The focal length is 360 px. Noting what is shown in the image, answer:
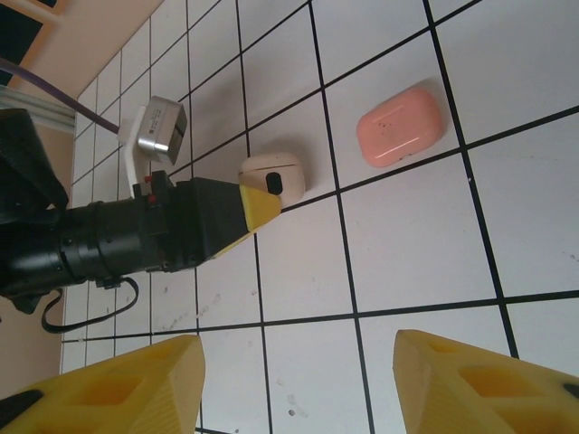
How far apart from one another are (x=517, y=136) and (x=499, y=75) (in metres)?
0.044

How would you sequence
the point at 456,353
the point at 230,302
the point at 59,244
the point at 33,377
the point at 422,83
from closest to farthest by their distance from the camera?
the point at 456,353, the point at 59,244, the point at 422,83, the point at 230,302, the point at 33,377

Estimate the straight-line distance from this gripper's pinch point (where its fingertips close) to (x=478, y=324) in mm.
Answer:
171

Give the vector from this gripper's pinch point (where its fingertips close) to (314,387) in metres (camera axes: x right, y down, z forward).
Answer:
(0.018, 0.100, 0.193)

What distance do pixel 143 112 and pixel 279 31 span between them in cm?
19.0

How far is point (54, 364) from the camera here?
0.680 m

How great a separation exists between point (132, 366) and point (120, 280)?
0.211m

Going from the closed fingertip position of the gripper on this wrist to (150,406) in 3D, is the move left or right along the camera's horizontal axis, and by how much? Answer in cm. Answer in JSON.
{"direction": "left", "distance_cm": 2.7}

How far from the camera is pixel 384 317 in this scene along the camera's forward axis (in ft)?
0.845

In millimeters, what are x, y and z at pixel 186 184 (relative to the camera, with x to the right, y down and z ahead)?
(-73, -25, 253)

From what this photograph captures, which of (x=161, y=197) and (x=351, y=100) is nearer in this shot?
(x=161, y=197)

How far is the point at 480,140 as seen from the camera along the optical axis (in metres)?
0.231

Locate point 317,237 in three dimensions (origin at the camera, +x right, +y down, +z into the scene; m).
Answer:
(0.024, 0.014, 0.305)

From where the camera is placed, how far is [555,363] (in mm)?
191

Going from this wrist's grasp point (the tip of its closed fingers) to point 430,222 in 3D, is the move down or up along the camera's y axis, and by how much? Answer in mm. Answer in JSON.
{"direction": "up", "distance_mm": 33}

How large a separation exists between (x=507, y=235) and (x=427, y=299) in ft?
0.211

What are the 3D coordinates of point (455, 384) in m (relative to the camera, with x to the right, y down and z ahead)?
(0.029, 0.029, 0.063)

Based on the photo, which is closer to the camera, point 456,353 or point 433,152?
point 456,353

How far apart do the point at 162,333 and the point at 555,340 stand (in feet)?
1.296

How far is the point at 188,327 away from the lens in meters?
0.404

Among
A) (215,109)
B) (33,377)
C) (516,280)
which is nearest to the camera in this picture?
(516,280)

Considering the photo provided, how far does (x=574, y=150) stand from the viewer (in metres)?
0.198

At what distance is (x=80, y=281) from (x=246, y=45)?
0.304 metres

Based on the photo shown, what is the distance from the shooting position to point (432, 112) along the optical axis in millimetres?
237

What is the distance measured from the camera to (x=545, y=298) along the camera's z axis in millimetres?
198

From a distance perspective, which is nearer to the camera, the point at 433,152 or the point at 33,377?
the point at 433,152

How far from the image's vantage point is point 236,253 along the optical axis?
0.368 meters
